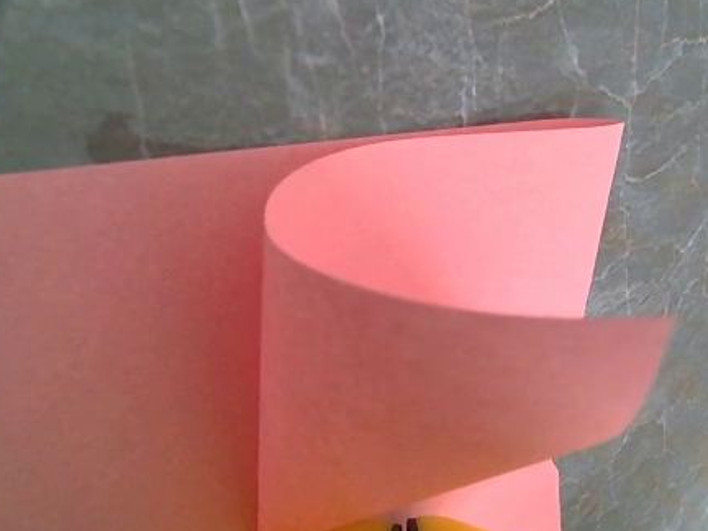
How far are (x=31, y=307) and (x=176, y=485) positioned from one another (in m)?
0.025

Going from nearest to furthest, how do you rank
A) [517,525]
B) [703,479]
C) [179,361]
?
[179,361], [517,525], [703,479]

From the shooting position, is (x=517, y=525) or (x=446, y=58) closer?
(x=446, y=58)

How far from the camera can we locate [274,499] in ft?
0.237

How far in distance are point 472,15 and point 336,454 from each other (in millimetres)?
51

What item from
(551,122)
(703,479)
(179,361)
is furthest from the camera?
(703,479)

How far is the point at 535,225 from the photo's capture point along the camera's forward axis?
8.4 cm

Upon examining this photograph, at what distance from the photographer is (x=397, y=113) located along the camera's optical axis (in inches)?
2.72

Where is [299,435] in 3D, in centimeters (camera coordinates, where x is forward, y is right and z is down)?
(7.0, -0.6, 1.9)

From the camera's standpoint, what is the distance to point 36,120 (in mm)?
49

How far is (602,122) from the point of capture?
0.296ft

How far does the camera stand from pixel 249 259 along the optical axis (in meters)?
0.063

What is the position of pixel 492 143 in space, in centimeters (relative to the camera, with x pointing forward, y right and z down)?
(7.5, 1.6, -1.4)

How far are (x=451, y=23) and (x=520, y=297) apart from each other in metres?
0.038

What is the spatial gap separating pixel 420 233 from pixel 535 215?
0.020 metres

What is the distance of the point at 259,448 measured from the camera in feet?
0.231

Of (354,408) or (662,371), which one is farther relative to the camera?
(662,371)

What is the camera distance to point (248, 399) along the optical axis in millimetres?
68

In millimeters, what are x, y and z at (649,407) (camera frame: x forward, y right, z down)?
(136, 65, 31)

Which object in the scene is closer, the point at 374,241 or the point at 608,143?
the point at 374,241

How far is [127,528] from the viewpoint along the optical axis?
0.064 metres

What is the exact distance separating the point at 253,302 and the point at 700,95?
0.087m

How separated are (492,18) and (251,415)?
0.169 feet
